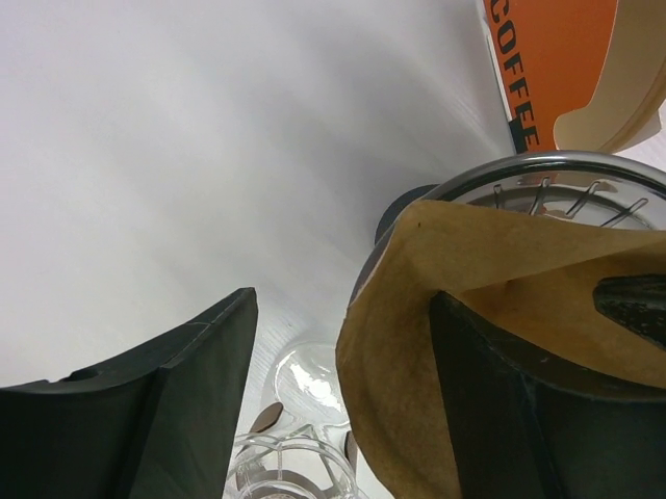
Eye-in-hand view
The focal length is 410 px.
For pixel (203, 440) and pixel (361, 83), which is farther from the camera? Pixel (361, 83).
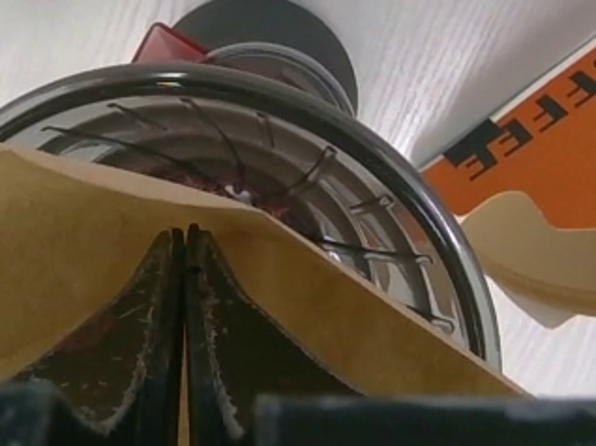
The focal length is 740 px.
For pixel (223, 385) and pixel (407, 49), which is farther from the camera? Pixel (407, 49).
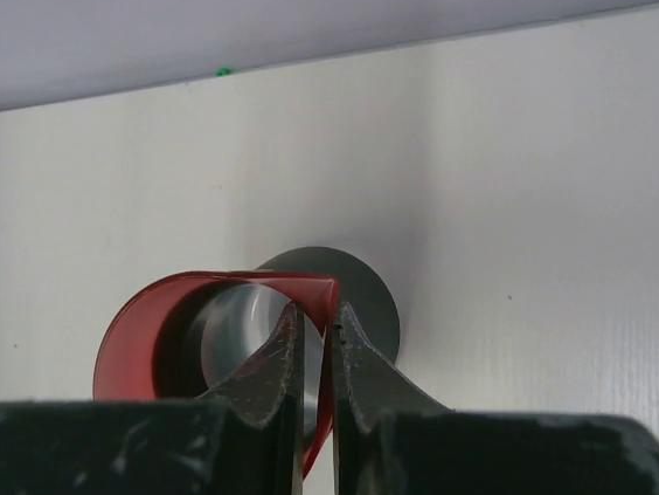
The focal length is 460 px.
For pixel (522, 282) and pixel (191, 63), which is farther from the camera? Pixel (191, 63).
